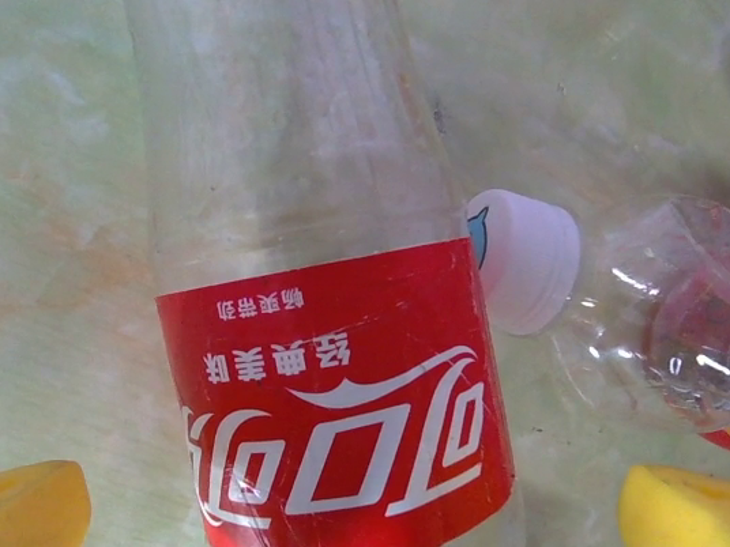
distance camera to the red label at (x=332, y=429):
8 cm.
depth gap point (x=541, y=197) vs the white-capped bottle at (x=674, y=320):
4 cm.
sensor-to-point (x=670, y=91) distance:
19 cm.
